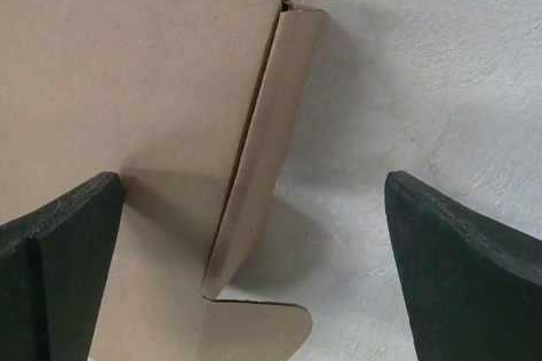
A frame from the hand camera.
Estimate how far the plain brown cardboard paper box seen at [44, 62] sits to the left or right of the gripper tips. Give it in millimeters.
Left 63 millimeters
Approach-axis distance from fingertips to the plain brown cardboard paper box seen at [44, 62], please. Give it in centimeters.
Approx. 2.9 centimeters
